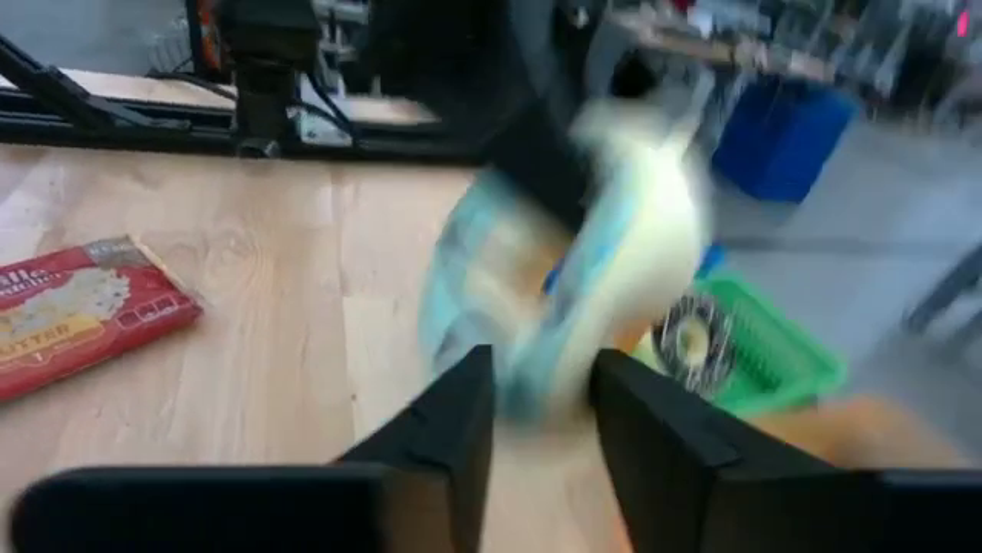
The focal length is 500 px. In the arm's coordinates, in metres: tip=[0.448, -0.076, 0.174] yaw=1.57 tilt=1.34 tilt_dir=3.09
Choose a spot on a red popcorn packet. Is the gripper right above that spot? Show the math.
Red popcorn packet: pixel (94, 300)
Going straight down, the gripper lands at: (541, 364)
Gap right in the picture ≈ -0.223 m
Gap up in the picture ≈ 0.153 m
Picture right, in the arm's axes = (cos(yaw), sin(yaw)) = (cos(1.57), sin(1.57)) = (0.001, 1.000)
Picture up, in the arm's axes = (-sin(yaw), cos(yaw)) = (-1.000, 0.001)
Move = gap right × picture right + gap up × picture up = -0.223 × (0.001, 1.000) + 0.153 × (-1.000, 0.001) = (-0.153, -0.223) m
New position = tip + move = (0.448, -0.076) + (-0.153, -0.223) = (0.295, -0.299) m
Length of the move = √((-0.153)² + (-0.223)²) = 0.270 m
Lined up (within 0.02 m)? 0.270 ≥ 0.02, so no
